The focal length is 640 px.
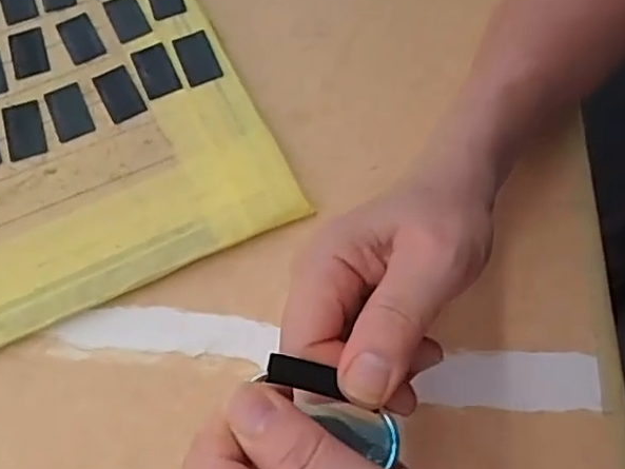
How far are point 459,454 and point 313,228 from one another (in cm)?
13.9

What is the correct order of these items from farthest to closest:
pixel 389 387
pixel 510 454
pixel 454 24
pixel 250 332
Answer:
1. pixel 454 24
2. pixel 250 332
3. pixel 510 454
4. pixel 389 387

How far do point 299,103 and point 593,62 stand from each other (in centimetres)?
17.1

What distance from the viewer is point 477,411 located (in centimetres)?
32.5

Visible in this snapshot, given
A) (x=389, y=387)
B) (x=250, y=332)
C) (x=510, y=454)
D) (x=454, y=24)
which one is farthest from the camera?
(x=454, y=24)

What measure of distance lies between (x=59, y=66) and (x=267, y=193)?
0.569 ft

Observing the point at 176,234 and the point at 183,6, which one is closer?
the point at 176,234

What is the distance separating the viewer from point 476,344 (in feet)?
1.126

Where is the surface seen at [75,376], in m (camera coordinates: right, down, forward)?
(-0.126, 0.075, 0.341)

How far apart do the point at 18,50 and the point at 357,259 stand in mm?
310

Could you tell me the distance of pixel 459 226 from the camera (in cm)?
25.6

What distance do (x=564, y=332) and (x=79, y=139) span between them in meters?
0.301

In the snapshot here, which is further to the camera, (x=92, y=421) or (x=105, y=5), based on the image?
(x=105, y=5)

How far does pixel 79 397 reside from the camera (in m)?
0.337

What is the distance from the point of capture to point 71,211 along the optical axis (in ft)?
1.219

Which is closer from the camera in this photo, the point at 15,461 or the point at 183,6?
the point at 15,461

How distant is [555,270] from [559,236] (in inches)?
0.77

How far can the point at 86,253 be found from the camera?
360 millimetres

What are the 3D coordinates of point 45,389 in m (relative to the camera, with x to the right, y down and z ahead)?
(-0.141, 0.081, 0.338)

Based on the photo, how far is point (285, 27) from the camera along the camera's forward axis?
432 millimetres

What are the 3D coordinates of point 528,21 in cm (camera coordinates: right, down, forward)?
(11.3, -11.2, 33.4)

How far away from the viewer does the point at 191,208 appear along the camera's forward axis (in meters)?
0.369

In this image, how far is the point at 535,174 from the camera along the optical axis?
1.194 feet
